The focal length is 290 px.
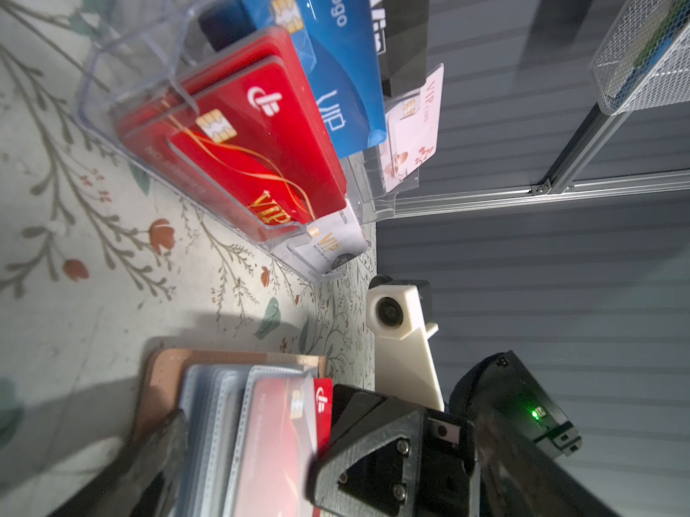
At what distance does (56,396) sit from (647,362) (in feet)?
2.996

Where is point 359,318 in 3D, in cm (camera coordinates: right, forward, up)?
(2.3, 48.0, -9.2)

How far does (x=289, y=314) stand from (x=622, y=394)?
0.772 metres

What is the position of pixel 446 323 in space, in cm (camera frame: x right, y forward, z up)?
(25.0, 74.0, -15.3)

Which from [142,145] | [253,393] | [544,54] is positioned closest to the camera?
[142,145]

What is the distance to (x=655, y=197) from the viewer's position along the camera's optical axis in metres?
0.726

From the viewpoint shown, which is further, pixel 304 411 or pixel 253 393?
pixel 304 411

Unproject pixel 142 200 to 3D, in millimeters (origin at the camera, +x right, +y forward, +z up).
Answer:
(-69, 94, 18)

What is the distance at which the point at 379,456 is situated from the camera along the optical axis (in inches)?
6.61

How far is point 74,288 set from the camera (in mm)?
73

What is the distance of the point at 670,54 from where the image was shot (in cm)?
31.5

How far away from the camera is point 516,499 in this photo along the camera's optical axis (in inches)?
3.20

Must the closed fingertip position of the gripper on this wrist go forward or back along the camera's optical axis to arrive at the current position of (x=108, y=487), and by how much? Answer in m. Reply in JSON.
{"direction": "back", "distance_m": 0.033}

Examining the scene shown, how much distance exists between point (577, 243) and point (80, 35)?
90.9 centimetres

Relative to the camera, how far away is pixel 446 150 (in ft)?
2.147

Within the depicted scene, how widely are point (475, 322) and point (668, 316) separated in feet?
1.232

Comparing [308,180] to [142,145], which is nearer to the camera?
[142,145]

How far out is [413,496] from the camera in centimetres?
16.4

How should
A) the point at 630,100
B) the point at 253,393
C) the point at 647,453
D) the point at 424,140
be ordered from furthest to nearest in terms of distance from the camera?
the point at 647,453, the point at 630,100, the point at 424,140, the point at 253,393

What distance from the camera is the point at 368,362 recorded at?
1.770ft

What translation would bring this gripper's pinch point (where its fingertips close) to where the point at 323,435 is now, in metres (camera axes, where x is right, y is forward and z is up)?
(-0.005, 0.054, -0.033)

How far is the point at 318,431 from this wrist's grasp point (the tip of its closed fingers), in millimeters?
59

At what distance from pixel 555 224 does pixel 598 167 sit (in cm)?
14.2

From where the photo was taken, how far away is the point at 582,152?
0.612m

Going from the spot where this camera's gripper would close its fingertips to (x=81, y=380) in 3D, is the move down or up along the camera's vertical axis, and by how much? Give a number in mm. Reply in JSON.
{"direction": "up", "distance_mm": 21}

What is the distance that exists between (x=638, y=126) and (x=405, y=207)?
0.479 m

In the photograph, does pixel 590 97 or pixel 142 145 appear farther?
pixel 590 97
